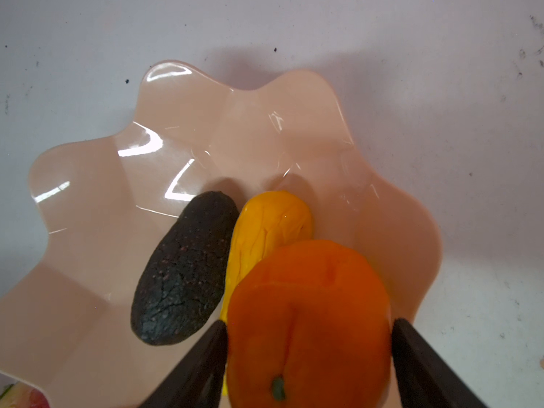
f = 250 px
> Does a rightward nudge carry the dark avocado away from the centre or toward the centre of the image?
toward the centre
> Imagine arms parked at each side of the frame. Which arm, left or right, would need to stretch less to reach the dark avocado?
left
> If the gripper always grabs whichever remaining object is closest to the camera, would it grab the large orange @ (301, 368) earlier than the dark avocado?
yes
